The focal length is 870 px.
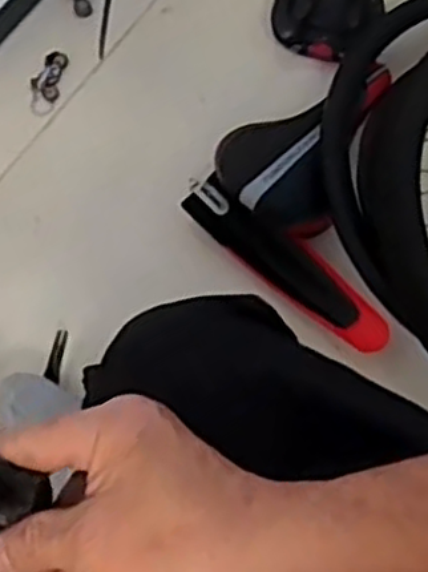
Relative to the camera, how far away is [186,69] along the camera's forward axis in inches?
43.72

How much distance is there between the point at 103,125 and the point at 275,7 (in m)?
0.270

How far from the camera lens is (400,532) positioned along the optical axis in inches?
12.69

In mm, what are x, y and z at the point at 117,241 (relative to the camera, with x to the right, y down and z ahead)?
(-115, -54, 1058)

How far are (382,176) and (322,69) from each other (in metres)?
0.192

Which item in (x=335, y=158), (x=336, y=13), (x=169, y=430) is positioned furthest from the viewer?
(x=336, y=13)

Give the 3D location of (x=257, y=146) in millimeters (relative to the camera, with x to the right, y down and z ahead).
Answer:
(50, -162, 1005)

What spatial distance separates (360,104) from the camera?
1010 millimetres

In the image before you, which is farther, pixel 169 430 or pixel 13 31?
pixel 13 31

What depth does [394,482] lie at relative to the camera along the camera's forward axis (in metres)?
0.333

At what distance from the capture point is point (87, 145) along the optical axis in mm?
1111

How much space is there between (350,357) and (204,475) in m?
0.635

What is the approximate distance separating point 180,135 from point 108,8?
21.6cm

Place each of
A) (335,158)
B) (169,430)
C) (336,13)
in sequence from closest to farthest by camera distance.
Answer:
(169,430) < (335,158) < (336,13)

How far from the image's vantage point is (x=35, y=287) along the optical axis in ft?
3.506

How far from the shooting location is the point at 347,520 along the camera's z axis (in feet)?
1.091

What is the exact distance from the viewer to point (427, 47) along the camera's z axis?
103.1cm

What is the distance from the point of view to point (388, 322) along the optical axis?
3.143ft

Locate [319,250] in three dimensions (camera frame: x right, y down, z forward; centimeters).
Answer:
(12.6, -4.2, 102.9)

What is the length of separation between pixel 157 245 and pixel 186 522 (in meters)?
0.710

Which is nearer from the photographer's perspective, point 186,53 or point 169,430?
point 169,430

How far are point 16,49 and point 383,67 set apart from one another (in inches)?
18.91

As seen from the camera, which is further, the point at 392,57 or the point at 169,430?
the point at 392,57
